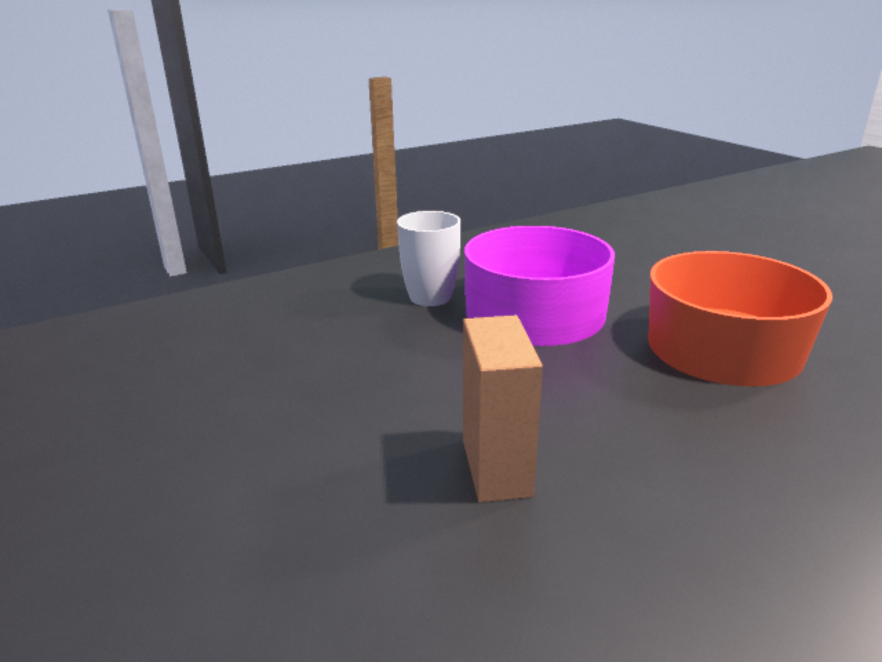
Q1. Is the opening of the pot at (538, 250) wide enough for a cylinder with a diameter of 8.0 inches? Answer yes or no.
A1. no

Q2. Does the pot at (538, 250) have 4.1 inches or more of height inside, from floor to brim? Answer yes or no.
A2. no

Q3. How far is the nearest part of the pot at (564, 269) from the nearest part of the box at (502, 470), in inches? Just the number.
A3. 4.6

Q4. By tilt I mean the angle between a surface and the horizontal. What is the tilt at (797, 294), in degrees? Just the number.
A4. 84

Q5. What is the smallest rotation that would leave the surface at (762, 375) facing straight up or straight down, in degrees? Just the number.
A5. 84

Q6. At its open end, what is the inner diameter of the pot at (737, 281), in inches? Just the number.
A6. 4.5

